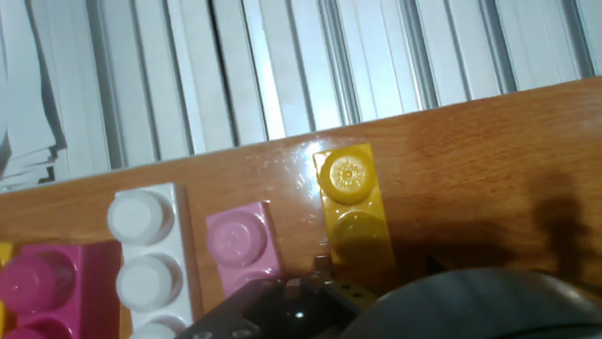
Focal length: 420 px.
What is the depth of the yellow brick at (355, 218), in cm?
21.7
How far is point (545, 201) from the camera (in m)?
0.232
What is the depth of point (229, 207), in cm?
24.0
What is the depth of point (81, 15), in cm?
25.5
